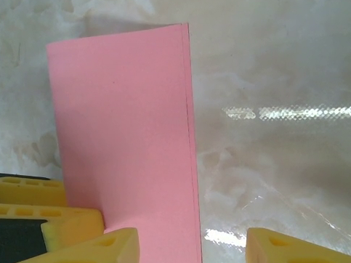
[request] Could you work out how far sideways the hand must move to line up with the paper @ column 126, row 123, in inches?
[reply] 1.4 in to the left
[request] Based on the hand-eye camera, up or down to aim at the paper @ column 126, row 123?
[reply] Up
